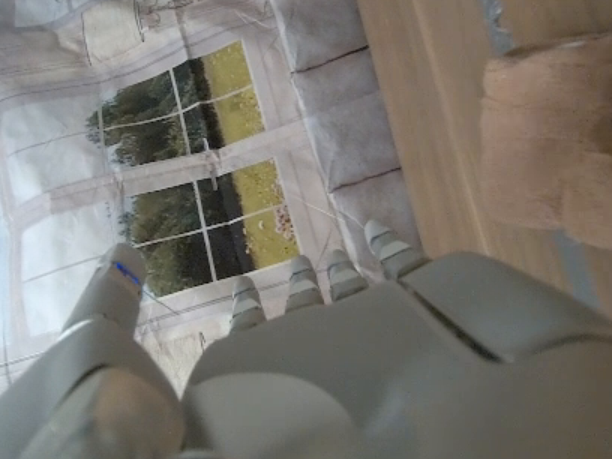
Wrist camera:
How much farther from the camera is the spot at column 204, row 74 than the spot at column 542, row 131, in centimeters? Roughly is fine. Digits only. Answer: 36
Tell me the distance from the viewpoint to the spot at column 20, row 272. Give it in centimeters. Roughly is fine. Digits only. Answer: 44
Now determine: the spot at column 596, row 95 or the spot at column 338, row 206, which is farther from the camera? Answer: spot at column 338, row 206
i need the depth for the spot at column 162, row 3
Give it in centimeters. Roughly is fine. Digits only. Answer: 55
The spot at column 182, row 210 — depth, in centimeters? Roughly is fine. Digits only. Answer: 48
Measure the straight-line distance from the spot at column 204, row 74 to the spot at column 162, row 3. Give it in centimeters. Roughly is fine. Digits only. Answer: 16
